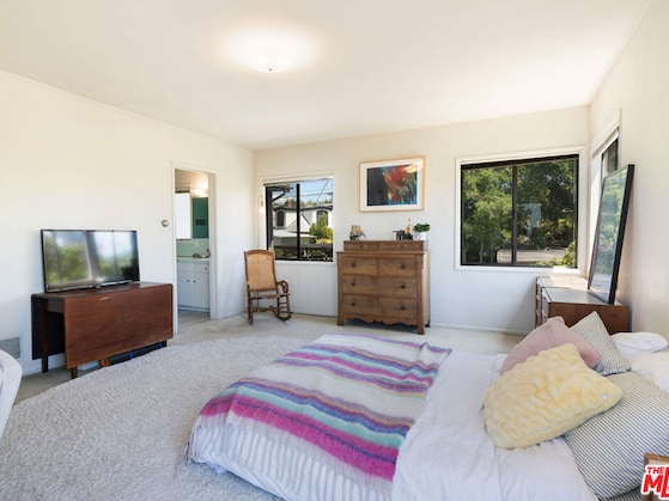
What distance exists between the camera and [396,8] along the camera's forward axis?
2.31m

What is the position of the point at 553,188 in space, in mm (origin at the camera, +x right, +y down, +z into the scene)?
(2660, -758, 4500)

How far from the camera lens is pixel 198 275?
19.1 ft

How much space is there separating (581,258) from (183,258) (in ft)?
18.6

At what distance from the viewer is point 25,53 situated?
269 cm

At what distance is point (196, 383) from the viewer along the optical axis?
9.89ft

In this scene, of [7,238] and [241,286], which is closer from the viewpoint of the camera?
[7,238]

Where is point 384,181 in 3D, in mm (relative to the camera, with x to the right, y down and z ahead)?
(704, -988, 5126)

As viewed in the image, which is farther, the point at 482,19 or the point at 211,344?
the point at 211,344

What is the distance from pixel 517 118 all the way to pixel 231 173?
401 centimetres

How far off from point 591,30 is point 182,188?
19.7 feet

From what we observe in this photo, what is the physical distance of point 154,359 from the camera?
141 inches

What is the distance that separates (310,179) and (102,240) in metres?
3.10

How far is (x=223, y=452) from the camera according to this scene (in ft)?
5.55

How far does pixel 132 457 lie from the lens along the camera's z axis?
1973 mm

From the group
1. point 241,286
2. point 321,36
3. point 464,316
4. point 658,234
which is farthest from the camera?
point 241,286

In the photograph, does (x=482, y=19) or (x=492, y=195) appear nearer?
(x=482, y=19)

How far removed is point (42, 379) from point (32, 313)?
0.61 m

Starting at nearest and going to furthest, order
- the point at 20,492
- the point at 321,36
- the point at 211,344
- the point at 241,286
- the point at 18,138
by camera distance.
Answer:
the point at 20,492, the point at 321,36, the point at 18,138, the point at 211,344, the point at 241,286

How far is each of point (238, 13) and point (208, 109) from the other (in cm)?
189

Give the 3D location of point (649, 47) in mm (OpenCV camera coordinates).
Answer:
(1975, -1281, 2357)

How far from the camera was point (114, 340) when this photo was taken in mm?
3306

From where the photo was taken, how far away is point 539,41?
2.76 meters
